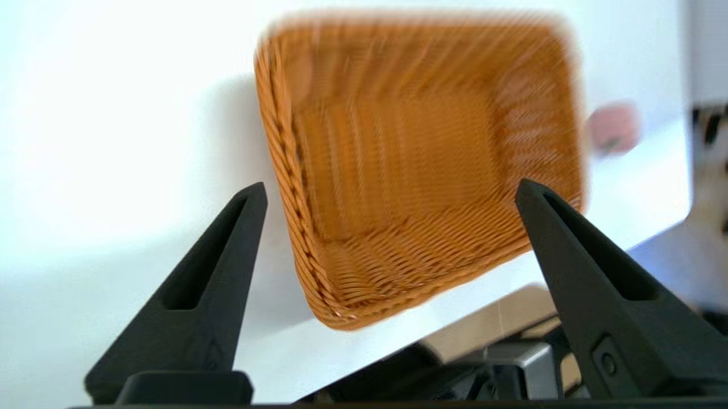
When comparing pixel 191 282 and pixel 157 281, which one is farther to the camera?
pixel 157 281

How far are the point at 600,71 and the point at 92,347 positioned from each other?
25.59 inches

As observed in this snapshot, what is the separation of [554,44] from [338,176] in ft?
0.75

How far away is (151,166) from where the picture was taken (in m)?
0.26

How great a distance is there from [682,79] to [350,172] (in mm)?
678

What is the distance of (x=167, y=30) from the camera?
0.26 metres

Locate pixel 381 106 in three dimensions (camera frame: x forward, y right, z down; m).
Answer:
(0.331, 0.011, -0.093)

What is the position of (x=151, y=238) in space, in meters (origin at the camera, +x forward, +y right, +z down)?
(0.259, -0.155, 0.020)

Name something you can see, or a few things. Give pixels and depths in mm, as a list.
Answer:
- peach (612, 127): 488 mm
- basket (284, 170): 212 mm

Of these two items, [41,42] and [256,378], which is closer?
[41,42]

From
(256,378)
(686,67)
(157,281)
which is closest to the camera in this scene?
(157,281)

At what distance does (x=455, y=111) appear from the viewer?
0.37 metres

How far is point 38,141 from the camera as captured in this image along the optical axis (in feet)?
0.74

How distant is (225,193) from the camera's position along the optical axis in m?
0.28

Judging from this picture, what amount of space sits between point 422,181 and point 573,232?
0.26 m

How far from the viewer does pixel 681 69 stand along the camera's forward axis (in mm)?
636

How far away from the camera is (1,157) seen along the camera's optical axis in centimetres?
21.9

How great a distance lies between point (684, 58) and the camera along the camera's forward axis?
0.64m
